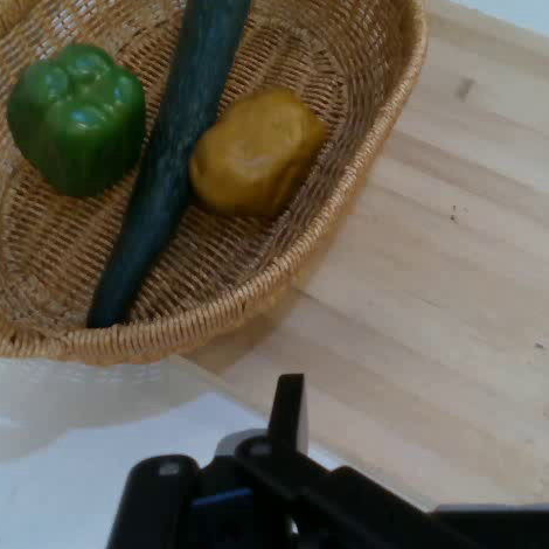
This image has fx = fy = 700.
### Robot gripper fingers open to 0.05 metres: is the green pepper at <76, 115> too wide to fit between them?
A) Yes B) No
A) Yes

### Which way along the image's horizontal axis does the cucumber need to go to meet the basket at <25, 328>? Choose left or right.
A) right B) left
B) left

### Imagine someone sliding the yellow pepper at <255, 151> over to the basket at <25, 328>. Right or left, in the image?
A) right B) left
B) left

